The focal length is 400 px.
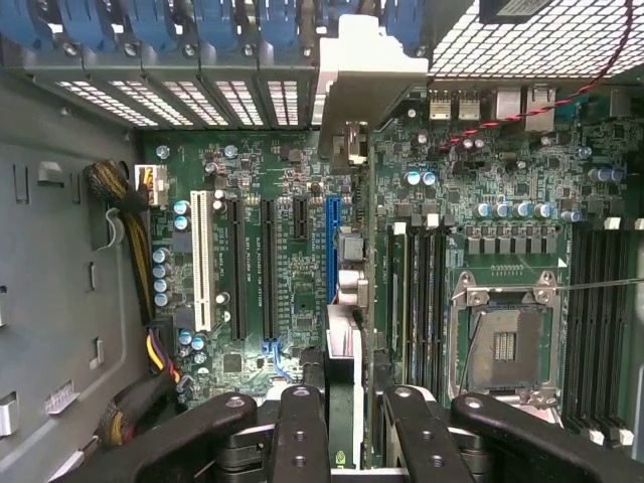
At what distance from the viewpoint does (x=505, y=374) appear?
0.27 metres

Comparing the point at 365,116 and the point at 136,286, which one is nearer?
the point at 365,116

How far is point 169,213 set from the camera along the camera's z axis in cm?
24.8

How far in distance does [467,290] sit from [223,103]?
0.19 meters

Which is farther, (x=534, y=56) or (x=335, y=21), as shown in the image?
(x=534, y=56)

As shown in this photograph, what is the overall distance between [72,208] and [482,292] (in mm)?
237

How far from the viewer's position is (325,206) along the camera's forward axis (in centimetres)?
25.2

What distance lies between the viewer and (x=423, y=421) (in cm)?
9.1

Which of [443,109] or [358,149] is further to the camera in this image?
[443,109]

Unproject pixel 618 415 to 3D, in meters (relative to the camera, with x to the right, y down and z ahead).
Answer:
(0.207, 0.117, 0.273)

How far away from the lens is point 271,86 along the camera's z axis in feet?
0.52

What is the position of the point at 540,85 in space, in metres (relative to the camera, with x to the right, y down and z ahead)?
(0.125, -0.091, 0.222)

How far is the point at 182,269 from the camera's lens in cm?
25.1

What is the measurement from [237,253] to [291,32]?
0.487 feet

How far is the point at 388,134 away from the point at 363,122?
12.2 cm

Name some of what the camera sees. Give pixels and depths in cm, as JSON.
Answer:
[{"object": "gpu", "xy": [344, 386], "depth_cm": 12.4}, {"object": "motherboard", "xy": [271, 252], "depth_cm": 25.2}]

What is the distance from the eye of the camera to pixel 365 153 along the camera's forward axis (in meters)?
0.13

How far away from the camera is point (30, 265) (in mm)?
151
